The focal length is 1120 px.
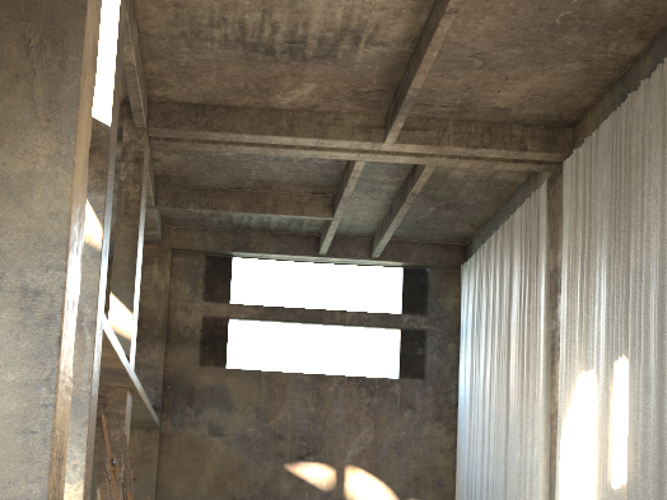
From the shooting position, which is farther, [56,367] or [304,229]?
[304,229]

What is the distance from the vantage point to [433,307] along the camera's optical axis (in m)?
31.0

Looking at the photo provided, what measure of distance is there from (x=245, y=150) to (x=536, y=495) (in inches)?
349

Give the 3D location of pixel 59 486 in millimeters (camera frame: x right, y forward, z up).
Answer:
(-1625, 6433, -1399)

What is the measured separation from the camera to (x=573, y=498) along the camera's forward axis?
64.1ft

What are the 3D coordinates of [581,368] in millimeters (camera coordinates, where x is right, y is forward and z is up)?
(4324, 20009, -2098)

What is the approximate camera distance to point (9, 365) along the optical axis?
20.3ft

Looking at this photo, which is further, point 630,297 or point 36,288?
point 630,297

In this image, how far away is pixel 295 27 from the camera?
60.1ft

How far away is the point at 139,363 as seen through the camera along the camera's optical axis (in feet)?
96.5

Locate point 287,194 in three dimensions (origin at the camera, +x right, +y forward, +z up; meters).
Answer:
(-1.12, 27.02, 1.32)

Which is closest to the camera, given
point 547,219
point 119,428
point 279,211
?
point 119,428

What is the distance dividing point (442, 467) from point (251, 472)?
16.8 feet

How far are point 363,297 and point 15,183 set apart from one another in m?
52.8

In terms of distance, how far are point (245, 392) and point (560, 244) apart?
35.3 feet

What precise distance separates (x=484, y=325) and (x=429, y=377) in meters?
3.75

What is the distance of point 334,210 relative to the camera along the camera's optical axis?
27.0 metres

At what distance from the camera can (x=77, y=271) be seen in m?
6.80

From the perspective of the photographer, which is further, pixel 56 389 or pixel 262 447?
pixel 262 447

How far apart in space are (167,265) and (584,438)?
46.4ft

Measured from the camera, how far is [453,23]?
18081 mm

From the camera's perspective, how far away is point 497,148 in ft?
72.3

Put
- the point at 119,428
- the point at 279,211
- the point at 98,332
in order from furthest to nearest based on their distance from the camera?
1. the point at 279,211
2. the point at 119,428
3. the point at 98,332
